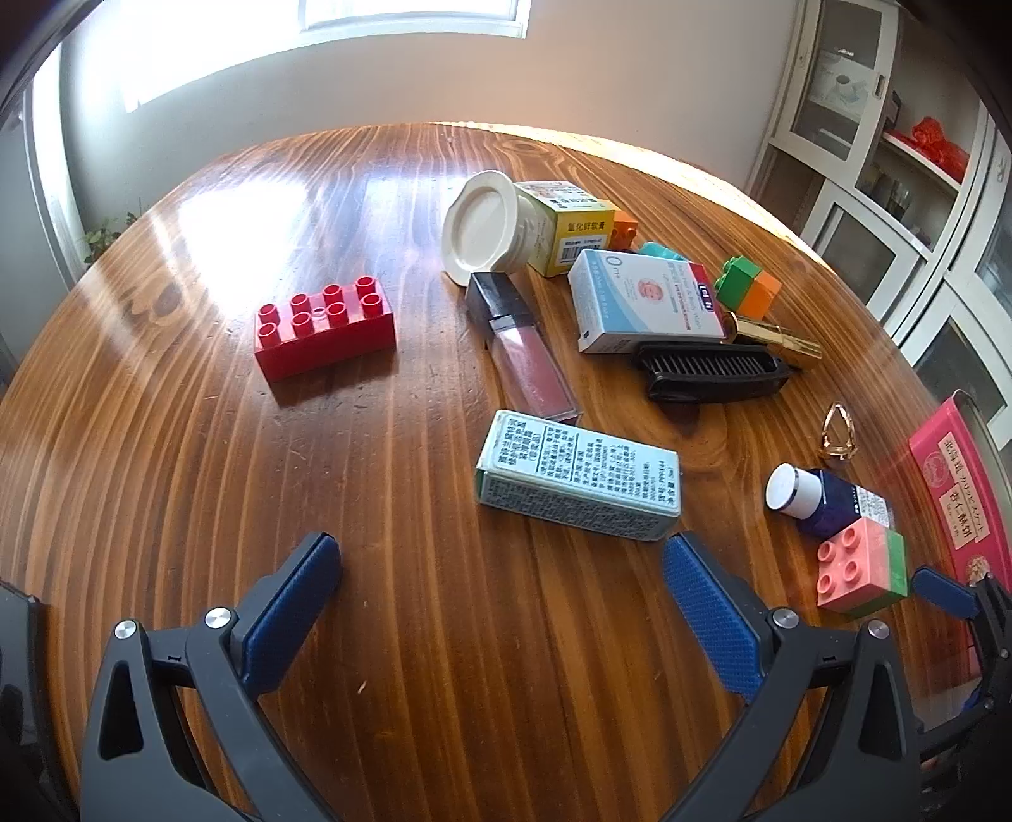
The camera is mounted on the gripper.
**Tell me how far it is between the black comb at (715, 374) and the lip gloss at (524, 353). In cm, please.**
9.7 cm

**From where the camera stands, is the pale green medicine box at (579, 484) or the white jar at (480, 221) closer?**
the pale green medicine box

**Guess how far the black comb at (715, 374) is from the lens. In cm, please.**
16.8 cm

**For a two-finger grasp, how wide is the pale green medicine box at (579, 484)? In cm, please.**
3.2 cm

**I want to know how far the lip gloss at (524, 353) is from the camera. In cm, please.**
14.9 cm

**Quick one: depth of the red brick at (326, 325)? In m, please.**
0.150 m

